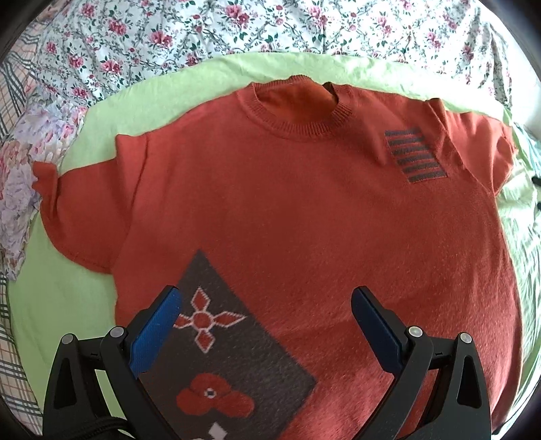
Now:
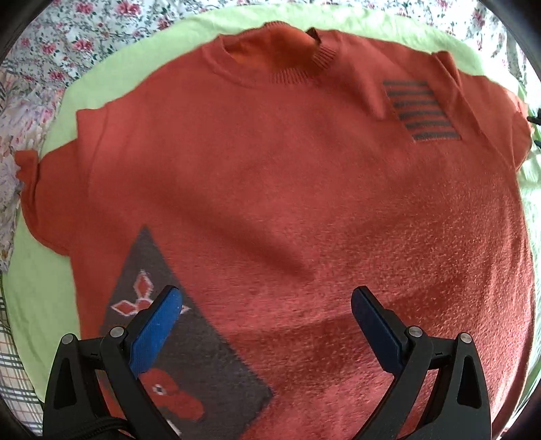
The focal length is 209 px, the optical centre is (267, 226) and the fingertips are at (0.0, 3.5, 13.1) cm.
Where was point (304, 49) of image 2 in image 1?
[325, 104]
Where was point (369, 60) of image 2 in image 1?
[374, 113]
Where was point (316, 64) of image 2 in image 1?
[335, 119]
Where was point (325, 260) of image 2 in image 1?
[349, 274]
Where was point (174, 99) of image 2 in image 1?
[215, 140]
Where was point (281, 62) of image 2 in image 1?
[305, 115]
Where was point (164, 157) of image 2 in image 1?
[208, 190]
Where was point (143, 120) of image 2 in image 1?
[186, 155]
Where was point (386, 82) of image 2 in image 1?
[387, 133]
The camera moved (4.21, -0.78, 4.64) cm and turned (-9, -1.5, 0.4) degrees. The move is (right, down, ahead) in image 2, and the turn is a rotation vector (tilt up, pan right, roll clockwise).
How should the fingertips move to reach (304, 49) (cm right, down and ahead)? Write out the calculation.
Same point in image 1: (325, 104)
Lens distortion: large, but it mostly cancels out here
Corrected for the turn = (325, 104) rotated by (9, 1.5, -0.4) degrees = (337, 53)
Parallax in x = 337 - 304 = 33 px
Pixels from centre = 337 - 267 = 70 px
Depth = (focal length × move right - pixels from centre × move ahead) / parallax = (209 × 4.21 - 70 × 4.64) / 33 = (879.89 - 324.8) / 33 = 555.09 / 33 = 16.8 cm
Right of the camera ≈ 4.2 cm
Down from the camera ≈ -19.8 cm
From the fingertips = (right, down, depth) - fingertips = (4.2, -19.8, 16.8) - (0.0, 3.5, 13.1) = (4.2, -23.3, 3.7) cm
Between the fingers? no
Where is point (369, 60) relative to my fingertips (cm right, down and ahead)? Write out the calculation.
Same point in image 1: (374, 113)
Lens distortion: too large to triangulate
Depth by eye ≈ 16.6 cm
Right of the camera ≈ 12.1 cm
Down from the camera ≈ -19.7 cm
From the fingertips = (right, down, depth) - fingertips = (12.1, -19.7, 16.6) - (0.0, 3.5, 13.1) = (12.1, -23.2, 3.5) cm
Between the fingers? no
